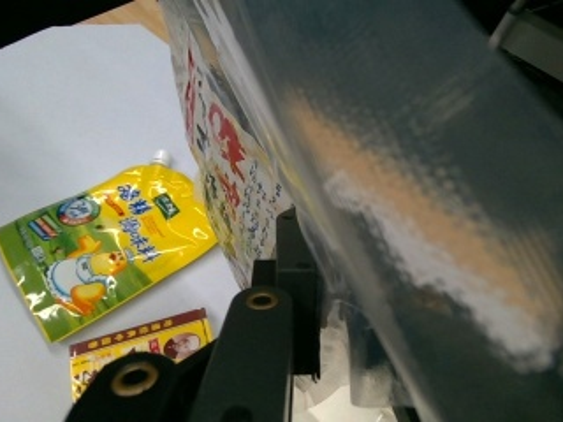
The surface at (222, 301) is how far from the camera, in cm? 39.4 cm
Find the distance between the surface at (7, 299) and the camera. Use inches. 14.6 in
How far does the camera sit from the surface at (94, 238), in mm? 390 mm
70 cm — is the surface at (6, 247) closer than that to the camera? yes
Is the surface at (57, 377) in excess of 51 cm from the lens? no
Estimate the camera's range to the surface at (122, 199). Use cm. 42.7 cm
